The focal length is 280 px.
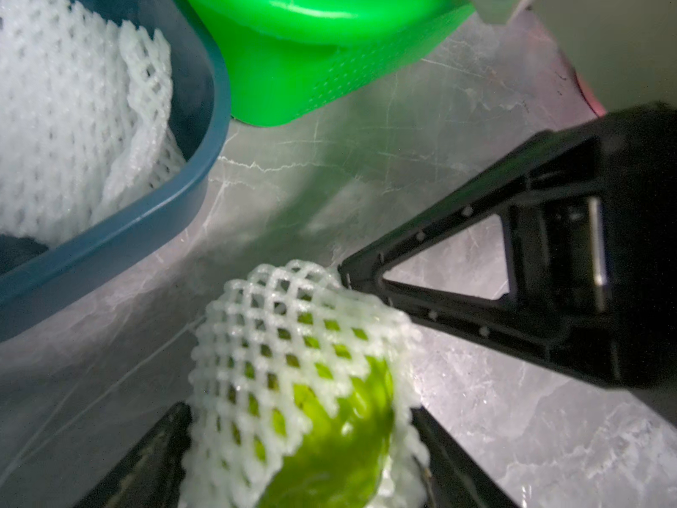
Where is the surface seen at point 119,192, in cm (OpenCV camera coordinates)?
(-8.1, -2.1, 9.5)

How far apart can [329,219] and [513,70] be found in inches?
10.27

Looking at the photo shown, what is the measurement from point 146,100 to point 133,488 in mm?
123

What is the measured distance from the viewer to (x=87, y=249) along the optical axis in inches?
2.83

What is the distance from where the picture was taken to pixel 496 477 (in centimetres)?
17.9

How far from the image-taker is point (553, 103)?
31.2 centimetres

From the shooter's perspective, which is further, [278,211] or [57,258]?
[278,211]

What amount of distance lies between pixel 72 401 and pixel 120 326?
33mm

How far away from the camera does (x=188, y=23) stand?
100 mm

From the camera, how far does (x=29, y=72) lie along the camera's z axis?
103 mm

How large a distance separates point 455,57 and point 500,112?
0.062 m

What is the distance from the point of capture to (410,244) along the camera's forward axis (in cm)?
11.2

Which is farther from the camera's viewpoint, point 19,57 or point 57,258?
point 19,57

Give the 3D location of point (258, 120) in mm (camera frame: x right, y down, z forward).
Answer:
(-48, -74, 165)

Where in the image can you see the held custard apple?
[331,434]

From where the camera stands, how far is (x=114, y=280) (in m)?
0.125

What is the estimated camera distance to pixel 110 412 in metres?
0.112

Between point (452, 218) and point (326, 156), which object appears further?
point (326, 156)
